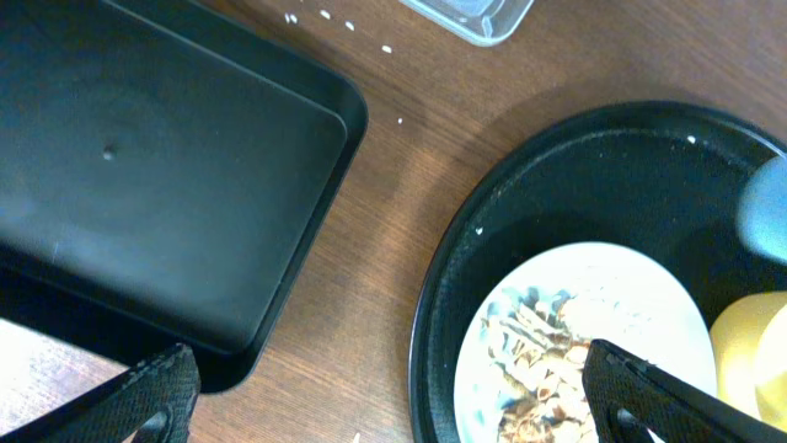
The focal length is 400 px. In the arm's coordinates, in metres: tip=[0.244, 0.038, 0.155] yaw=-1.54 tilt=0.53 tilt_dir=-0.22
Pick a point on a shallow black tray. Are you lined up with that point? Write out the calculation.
Shallow black tray: at (627, 177)
Going straight down, the gripper lands at: (354, 288)
Error right in the picture ~ 0.198 m
Error up in the picture ~ 0.080 m
Picture right, in the arm's axes = (cos(yaw), sin(yaw)) = (cos(-1.54), sin(-1.54)) = (0.031, -1.000)
Picture up, in the arm's axes = (-sin(yaw), cos(yaw)) = (1.000, 0.031)
Move = error right * picture right + error up * picture up = 0.198 * (0.031, -1.000) + 0.080 * (1.000, 0.031) = (0.086, -0.196) m
New position = tip + move = (0.244, 0.038) + (0.086, -0.196) = (0.330, -0.158) m
Length of the move = sqrt(0.086**2 + (-0.196)**2) = 0.214 m
Lined up (within 0.02 m)? 0.214 >= 0.02, so no
